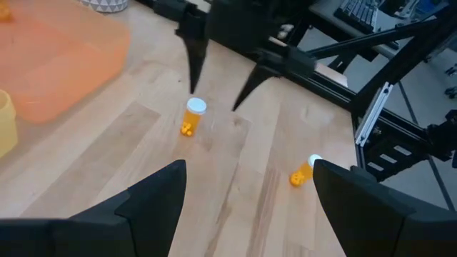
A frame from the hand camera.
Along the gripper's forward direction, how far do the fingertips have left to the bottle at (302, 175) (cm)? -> 21.7 cm
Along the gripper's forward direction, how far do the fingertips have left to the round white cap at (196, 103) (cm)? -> 21.5 cm
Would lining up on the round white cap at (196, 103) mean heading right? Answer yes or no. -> no
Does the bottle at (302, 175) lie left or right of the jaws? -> right
